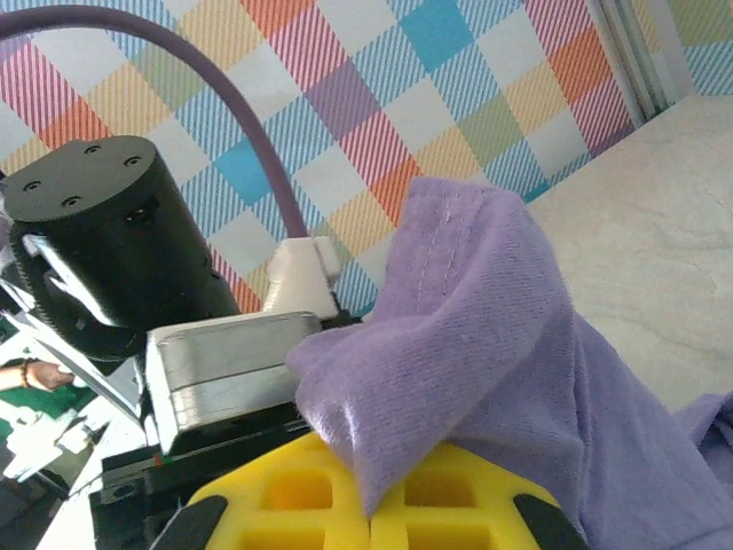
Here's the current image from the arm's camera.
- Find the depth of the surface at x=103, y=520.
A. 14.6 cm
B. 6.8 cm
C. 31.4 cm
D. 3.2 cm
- A
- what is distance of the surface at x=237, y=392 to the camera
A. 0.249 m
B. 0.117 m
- B
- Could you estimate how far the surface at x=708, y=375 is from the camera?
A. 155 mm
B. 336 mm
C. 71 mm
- B
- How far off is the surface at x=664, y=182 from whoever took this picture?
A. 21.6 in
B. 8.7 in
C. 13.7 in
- A
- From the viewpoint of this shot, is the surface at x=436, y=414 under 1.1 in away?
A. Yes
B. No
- B
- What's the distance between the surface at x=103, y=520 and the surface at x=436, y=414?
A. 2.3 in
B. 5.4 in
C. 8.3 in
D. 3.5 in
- B
